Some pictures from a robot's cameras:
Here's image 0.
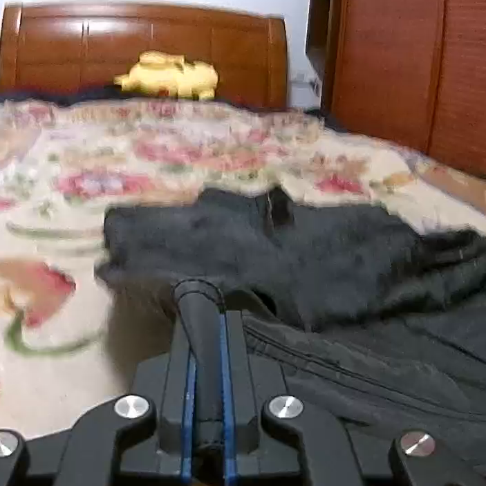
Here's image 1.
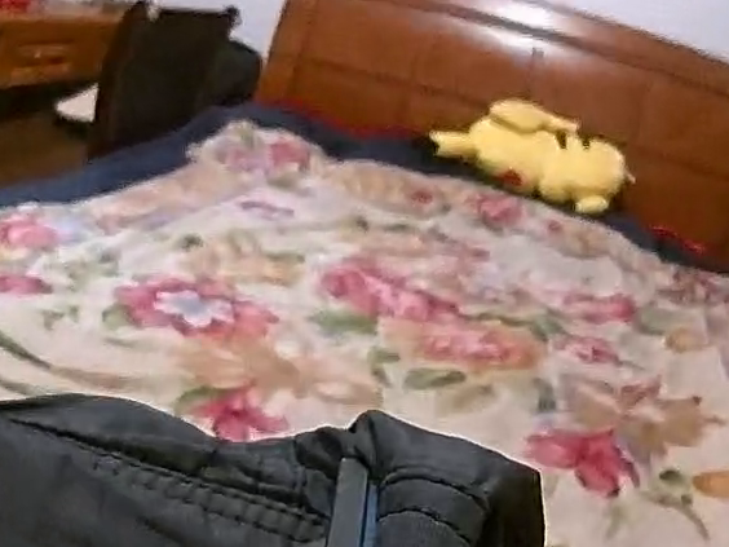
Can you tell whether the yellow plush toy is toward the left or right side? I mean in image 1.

right

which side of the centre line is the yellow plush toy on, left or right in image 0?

left

